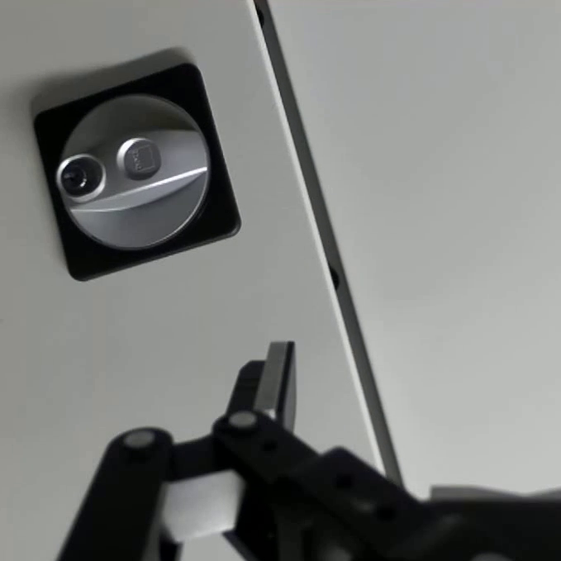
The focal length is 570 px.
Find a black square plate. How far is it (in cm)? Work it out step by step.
Location: (138, 173)
Opposite edges: (49, 197), (220, 146)
Size in pixels = √((220 - 49)² + (197 - 146)²) = 178 px
Actual size ≈ 8.9 cm
Distance = focal length × actual size / size in pixels = 570 × 8.9 / 178 = 28.5 cm
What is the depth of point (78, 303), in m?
0.279
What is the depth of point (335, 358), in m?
0.271
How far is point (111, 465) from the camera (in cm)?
10.1
